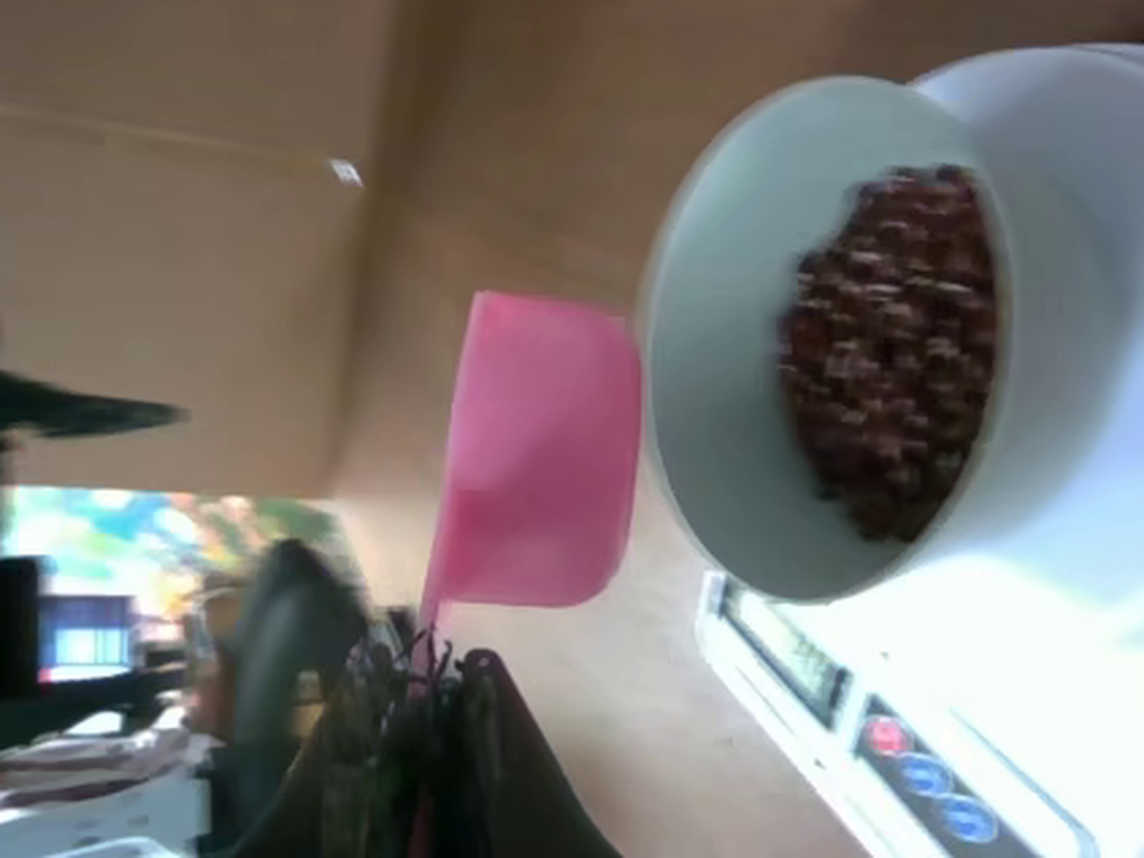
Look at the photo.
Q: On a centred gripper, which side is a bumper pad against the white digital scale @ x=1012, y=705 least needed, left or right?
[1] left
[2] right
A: 1
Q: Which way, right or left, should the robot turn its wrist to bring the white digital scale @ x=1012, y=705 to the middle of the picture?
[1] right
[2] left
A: 1
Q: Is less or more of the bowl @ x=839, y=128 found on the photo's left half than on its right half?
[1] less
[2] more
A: 1
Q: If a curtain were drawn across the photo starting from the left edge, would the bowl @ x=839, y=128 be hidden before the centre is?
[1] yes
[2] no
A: 2
